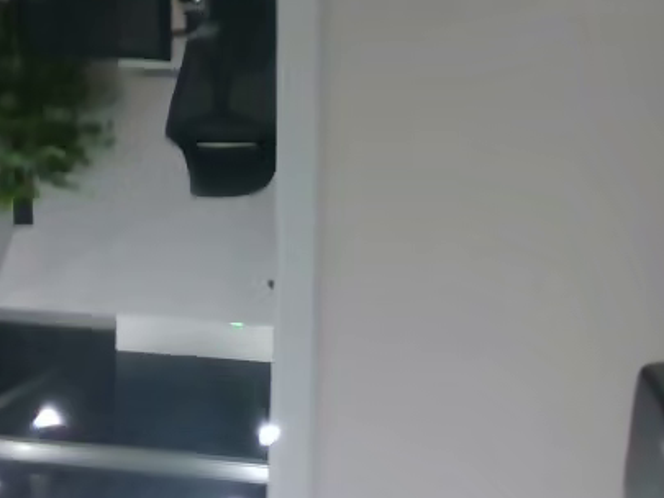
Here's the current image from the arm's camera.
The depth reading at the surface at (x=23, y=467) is 3.32 metres.
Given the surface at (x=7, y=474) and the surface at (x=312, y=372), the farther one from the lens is the surface at (x=7, y=474).
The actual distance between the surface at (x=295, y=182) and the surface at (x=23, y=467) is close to 2.09 metres.
